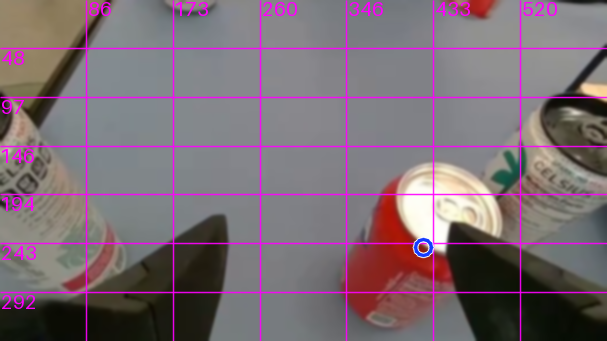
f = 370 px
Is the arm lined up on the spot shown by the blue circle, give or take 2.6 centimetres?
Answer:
Nope.
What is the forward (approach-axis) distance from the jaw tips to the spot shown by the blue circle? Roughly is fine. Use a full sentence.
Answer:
Moving straight along its axis, the tool tip reaches the level of the spot shown by the blue circle after 6 centimetres.
